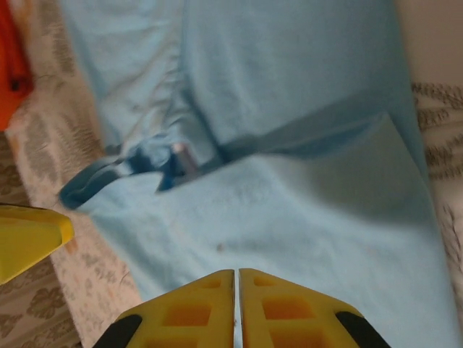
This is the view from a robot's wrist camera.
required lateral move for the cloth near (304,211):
right
